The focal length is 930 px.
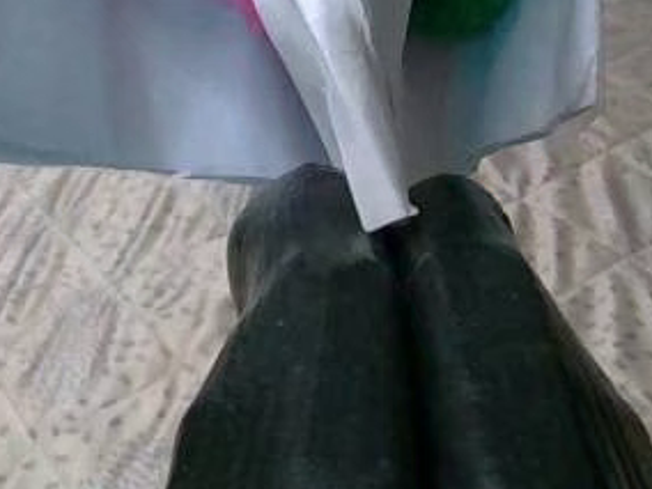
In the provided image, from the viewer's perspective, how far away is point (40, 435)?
552mm

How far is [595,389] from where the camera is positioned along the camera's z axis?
0.066 m

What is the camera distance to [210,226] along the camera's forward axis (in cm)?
68.9

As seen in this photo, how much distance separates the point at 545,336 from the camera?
0.068 metres

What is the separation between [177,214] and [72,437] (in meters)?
0.205

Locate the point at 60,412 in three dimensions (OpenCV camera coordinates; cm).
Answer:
(-16.0, 10.0, 56.5)

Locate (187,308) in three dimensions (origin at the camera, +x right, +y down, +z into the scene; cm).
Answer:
(-9.3, 4.3, 62.6)

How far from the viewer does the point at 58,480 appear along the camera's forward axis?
0.529m

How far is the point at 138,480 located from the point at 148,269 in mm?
174

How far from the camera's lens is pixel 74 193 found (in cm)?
72.5

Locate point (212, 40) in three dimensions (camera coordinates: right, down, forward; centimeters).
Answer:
(-1.5, -2.7, 12.2)

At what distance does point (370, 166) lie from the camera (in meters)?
0.085

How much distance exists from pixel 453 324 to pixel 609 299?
57.8 centimetres

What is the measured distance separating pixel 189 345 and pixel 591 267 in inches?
10.83

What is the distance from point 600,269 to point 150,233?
320 millimetres

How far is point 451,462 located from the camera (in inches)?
2.44

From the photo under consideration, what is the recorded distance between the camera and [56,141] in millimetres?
116

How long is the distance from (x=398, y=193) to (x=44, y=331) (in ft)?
1.865
